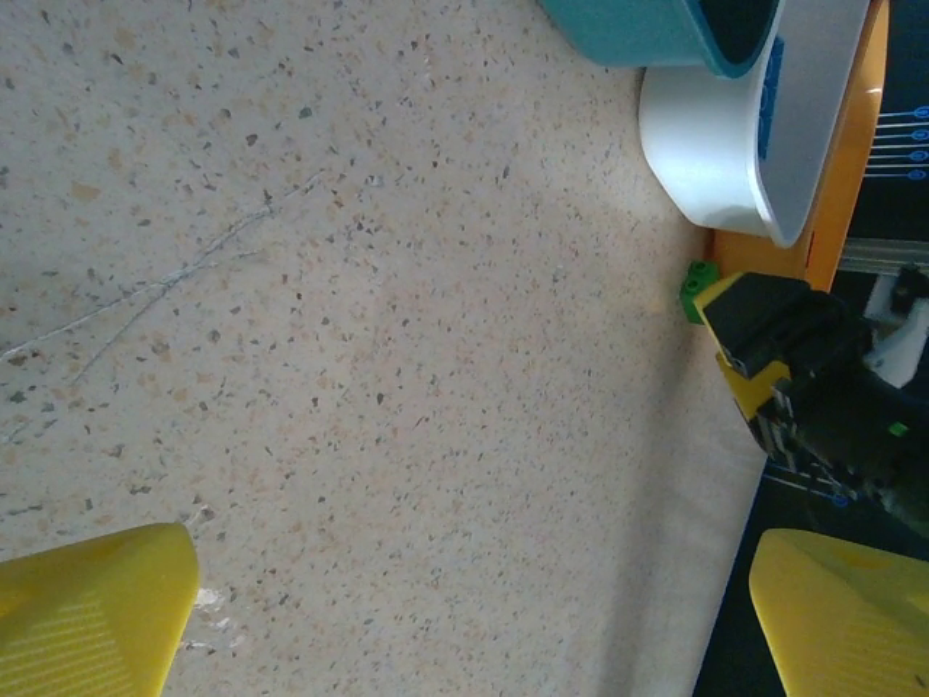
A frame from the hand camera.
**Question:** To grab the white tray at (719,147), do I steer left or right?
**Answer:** Right

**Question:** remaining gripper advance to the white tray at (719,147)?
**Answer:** 220 mm

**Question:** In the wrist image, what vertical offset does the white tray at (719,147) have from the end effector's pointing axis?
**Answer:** Up 36 mm

